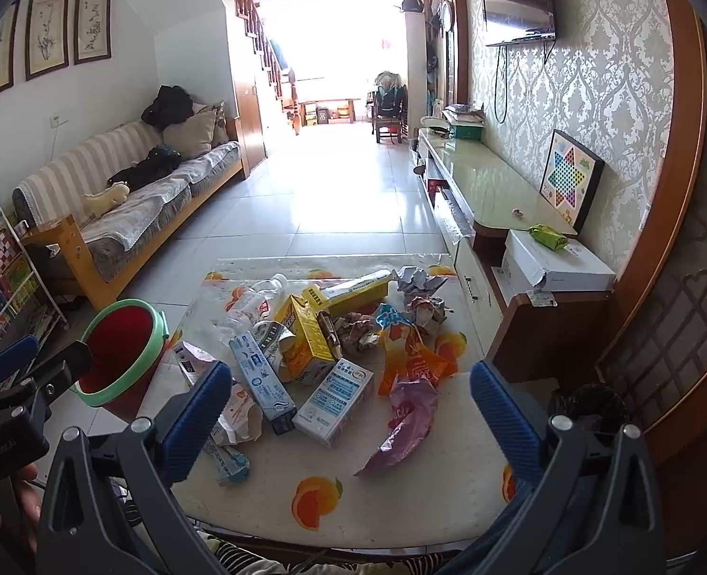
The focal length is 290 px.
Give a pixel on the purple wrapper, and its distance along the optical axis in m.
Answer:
[407, 421], 0.311 m

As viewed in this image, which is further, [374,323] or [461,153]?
[461,153]

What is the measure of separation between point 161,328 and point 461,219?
3.539ft

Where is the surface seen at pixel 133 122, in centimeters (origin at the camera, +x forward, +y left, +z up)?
(151.6, 173.2, 128.5)

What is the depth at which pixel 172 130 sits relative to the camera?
5.717 ft

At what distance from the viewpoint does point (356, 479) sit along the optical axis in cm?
28.9

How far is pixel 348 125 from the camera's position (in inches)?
167.24

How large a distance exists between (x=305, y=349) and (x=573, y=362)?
0.858 meters

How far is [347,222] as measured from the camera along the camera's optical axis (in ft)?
5.454

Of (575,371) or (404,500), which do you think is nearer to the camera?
(404,500)

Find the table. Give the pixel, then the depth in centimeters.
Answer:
(428, 494), 26.7 centimeters

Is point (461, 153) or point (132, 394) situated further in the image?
point (461, 153)

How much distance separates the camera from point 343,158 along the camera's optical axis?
271.1 centimetres

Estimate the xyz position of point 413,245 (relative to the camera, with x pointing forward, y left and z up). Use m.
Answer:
(1.459, -0.309, 0.216)

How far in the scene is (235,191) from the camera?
7.149ft

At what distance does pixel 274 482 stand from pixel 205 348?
26.1 centimetres

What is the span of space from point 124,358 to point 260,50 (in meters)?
3.366

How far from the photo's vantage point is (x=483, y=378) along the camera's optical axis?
0.099m

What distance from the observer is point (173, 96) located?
1.763 m
